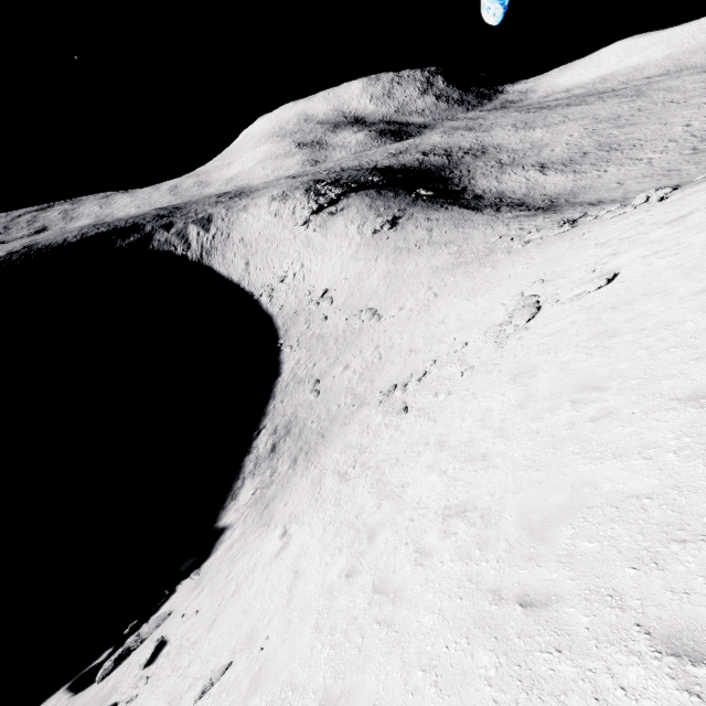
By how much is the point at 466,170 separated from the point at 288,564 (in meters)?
73.2

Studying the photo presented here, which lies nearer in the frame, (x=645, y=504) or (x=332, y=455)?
(x=645, y=504)

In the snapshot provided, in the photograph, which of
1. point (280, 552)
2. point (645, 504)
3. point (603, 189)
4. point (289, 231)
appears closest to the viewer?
point (645, 504)

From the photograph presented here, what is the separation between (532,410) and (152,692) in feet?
42.9

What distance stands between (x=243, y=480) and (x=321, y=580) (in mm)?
14902

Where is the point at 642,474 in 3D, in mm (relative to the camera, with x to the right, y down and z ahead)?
(4188, 1763, 5105)

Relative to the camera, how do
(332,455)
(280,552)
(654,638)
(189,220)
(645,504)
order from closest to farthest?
(654,638), (645,504), (280,552), (332,455), (189,220)

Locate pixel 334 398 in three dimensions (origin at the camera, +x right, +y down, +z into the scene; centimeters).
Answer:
(-143, 360, 2775)

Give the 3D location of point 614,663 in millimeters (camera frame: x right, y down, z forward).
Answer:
(2509, 2974, 3381)

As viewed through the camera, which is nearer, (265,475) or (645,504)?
(645,504)

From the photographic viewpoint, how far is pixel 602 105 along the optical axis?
3004 inches

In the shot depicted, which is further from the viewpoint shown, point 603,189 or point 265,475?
point 603,189

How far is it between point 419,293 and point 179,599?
29003mm

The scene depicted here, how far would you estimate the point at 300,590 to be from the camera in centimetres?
1017

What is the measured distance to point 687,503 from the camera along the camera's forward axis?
13.9ft

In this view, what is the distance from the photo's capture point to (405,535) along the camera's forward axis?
339 inches

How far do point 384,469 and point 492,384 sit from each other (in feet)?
17.9

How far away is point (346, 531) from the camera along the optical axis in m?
11.7

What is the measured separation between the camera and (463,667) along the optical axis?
4461 mm

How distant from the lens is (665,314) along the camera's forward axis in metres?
8.48

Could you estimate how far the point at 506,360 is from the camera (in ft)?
46.8

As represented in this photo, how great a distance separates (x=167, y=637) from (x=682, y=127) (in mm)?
80181

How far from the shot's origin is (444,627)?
5.27 meters
